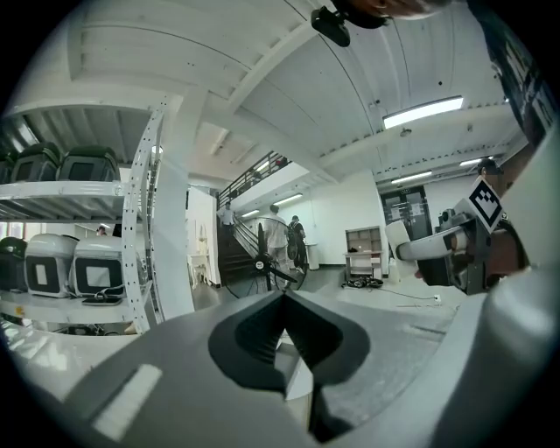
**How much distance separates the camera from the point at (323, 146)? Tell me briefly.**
Approximately 7.1 feet.

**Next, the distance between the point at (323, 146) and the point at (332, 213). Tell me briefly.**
About 6.2 feet.

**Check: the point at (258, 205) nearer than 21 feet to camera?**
yep

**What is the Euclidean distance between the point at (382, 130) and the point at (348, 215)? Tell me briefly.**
Best guess: 7.0 feet.

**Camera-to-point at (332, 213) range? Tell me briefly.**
It's 11.6 feet away.

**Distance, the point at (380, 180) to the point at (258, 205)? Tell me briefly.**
I'd say 13.2 feet.

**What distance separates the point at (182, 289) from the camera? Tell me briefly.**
Around 2.3 feet.

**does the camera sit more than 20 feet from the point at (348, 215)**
nope

